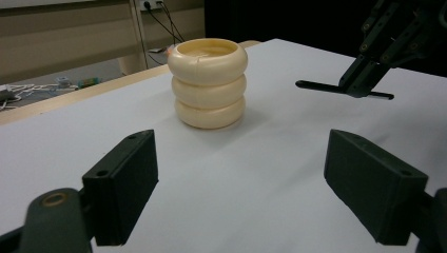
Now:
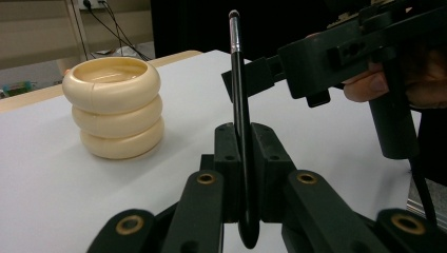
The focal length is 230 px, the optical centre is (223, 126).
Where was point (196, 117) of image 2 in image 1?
[269, 97]
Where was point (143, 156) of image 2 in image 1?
[229, 128]
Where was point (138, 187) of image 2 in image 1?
[230, 152]
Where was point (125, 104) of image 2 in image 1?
[223, 77]
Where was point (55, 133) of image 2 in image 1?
[150, 108]
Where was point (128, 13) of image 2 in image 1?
[181, 11]
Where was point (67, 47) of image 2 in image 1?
[129, 46]
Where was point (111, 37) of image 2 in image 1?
[166, 35]
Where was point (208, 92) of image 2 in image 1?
[276, 75]
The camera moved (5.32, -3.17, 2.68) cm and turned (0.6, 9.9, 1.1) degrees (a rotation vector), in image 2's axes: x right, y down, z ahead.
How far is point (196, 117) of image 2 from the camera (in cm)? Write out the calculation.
Same point in image 1: (269, 97)
Lens distortion: small
With the camera's turn undone = (269, 97) rotated by (-0.6, -9.9, -1.1) degrees = (228, 99)
Disparity in x = 228 − 196 = 32 px
Pixels from centre = 228 − 223 = 5 px
Depth = (focal length × move right − pixels from centre × move ahead) / disparity = (230 × 5.32 − 5 × 2.68) / 32 = (1223.6 − 13.4) / 32 = 1210.2 / 32 = 37.8 cm
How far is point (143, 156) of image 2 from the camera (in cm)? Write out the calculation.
Same point in image 1: (229, 128)
Lens distortion: small
With the camera's turn undone = (229, 128) rotated by (-0.6, -9.9, -1.1) degrees = (189, 131)
Disparity in x = 189 − 143 = 46 px
Pixels from centre = 189 − 223 = -34 px
Depth = (focal length × move right − pixels from centre × move ahead) / disparity = (230 × 5.32 − (-34) × 2.68) / 46 = (1223.6 − (-91.12)) / 46 = 1314.72 / 46 = 28.6 cm
